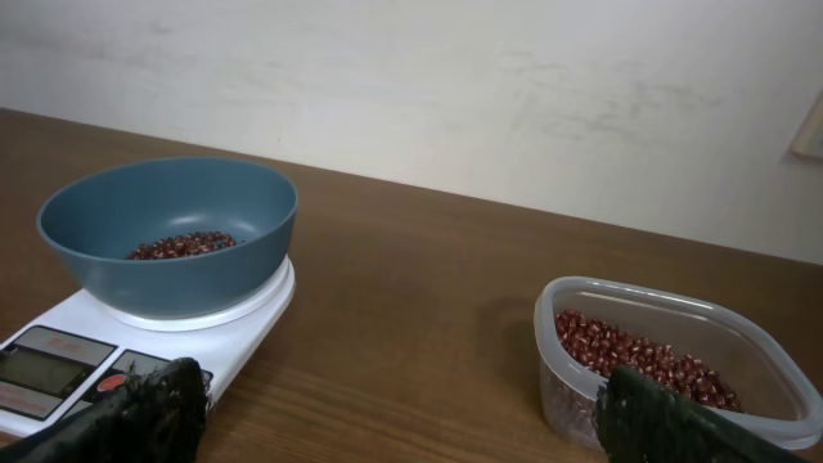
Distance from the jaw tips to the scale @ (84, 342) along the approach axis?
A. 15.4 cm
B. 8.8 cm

A

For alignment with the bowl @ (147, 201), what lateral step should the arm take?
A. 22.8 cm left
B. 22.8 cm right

A

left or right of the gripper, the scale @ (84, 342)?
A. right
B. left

B

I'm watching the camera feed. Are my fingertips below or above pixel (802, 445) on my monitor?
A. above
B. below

A

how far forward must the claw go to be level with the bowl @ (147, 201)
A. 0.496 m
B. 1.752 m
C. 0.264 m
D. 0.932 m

C

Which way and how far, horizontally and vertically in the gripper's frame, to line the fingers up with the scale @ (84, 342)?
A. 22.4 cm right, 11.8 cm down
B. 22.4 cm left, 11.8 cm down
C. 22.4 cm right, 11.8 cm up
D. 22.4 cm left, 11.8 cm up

B

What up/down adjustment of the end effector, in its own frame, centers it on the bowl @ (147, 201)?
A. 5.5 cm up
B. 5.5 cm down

B

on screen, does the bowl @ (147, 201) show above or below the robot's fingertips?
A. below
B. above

B

